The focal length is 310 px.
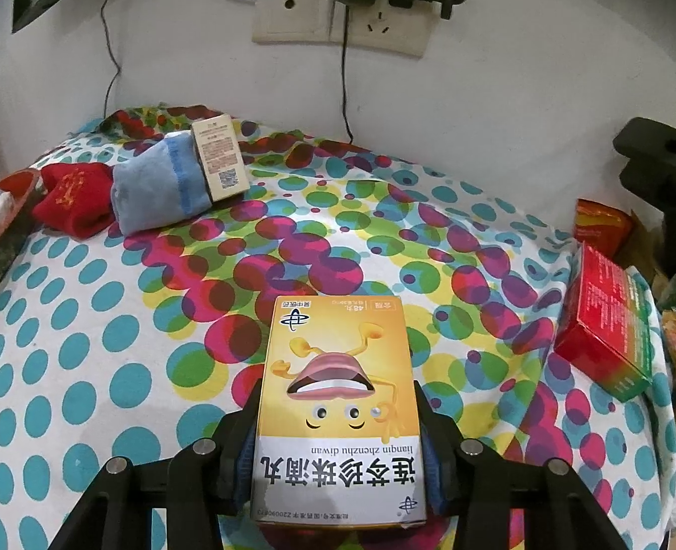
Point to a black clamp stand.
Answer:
(659, 168)

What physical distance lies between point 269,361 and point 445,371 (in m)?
0.09

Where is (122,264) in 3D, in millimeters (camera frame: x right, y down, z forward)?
(-142, -11, 168)

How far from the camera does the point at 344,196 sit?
235 millimetres

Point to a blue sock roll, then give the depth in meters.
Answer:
(157, 189), 0.170 meters

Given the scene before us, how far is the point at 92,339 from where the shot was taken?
0.13 metres

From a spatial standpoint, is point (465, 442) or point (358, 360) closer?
point (465, 442)

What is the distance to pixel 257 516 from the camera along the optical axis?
0.209 feet

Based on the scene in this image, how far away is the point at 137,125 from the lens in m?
0.34

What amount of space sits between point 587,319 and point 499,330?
2.23 inches

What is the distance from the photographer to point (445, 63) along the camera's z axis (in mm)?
209

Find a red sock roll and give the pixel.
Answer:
(72, 199)

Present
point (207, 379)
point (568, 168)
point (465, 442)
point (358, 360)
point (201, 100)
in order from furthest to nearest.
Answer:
1. point (201, 100)
2. point (568, 168)
3. point (207, 379)
4. point (358, 360)
5. point (465, 442)

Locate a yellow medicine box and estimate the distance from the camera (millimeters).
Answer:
[335, 405], 88 millimeters

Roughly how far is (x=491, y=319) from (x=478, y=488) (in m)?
0.12

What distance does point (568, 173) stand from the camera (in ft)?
0.72

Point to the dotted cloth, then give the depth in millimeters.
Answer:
(87,330), 130 millimeters

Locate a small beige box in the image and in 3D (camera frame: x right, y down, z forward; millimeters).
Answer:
(218,157), at (-82, -83, 192)

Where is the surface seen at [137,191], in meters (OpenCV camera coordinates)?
(-0.126, -0.056, 0.161)

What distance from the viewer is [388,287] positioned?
0.560 feet

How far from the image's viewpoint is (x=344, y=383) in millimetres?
94

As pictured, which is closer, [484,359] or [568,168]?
[484,359]

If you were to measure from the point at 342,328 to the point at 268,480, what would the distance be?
0.06 m
